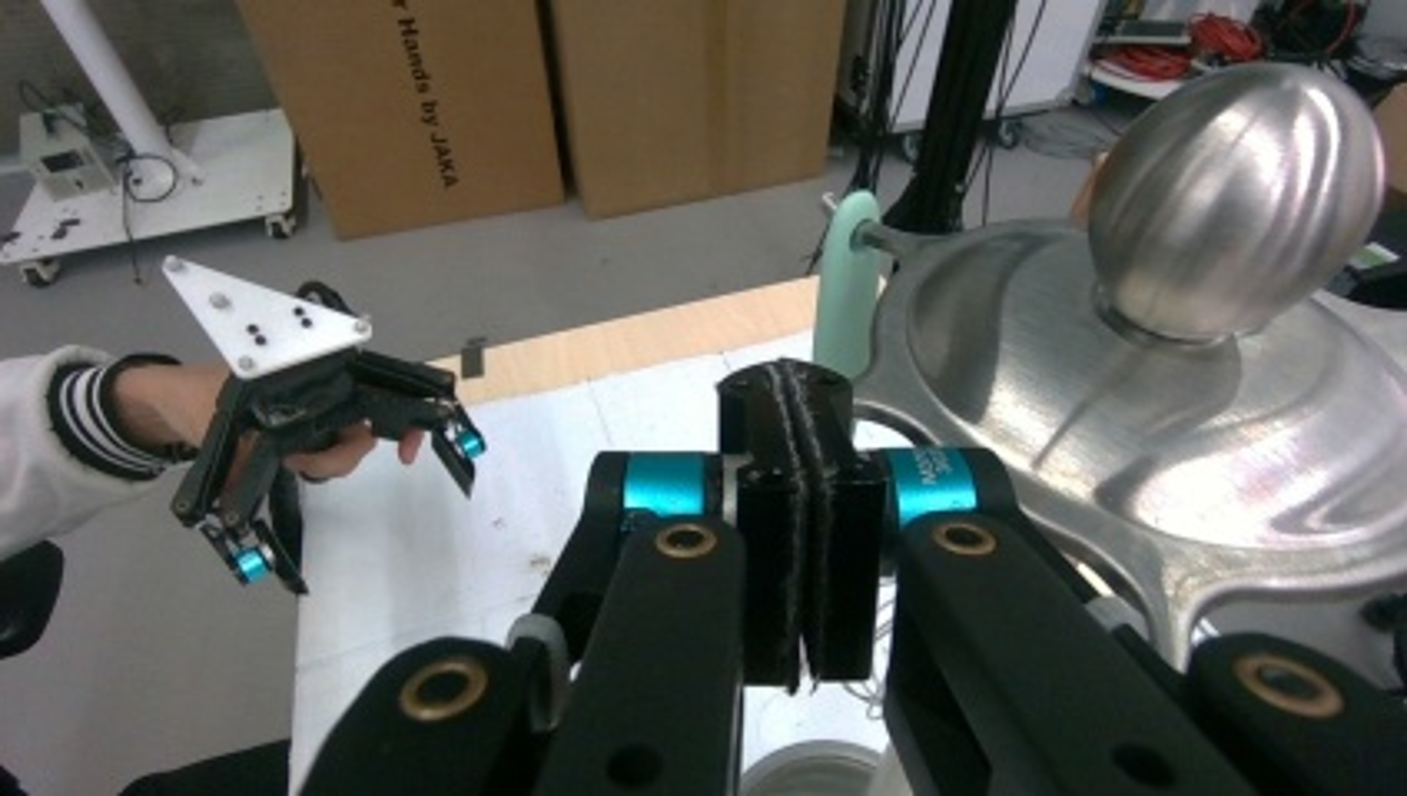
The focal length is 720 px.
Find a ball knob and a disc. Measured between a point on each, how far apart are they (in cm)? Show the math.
Ball knob: pixel (1239, 177), depth ≈ 8.7 cm
Disc: pixel (1063, 383), depth ≈ 10.4 cm
Gap across the image ≈ 2.8 cm
Depth gap = 10.4 - 8.7 = 1.7 cm
Total distance = sqrt(gap across the image^2 + depth gap^2) = sqrt(2.8^2 + 1.7^2) = 3.3 cm
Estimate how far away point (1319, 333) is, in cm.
10.5
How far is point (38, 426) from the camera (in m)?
0.387
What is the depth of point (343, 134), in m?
1.748
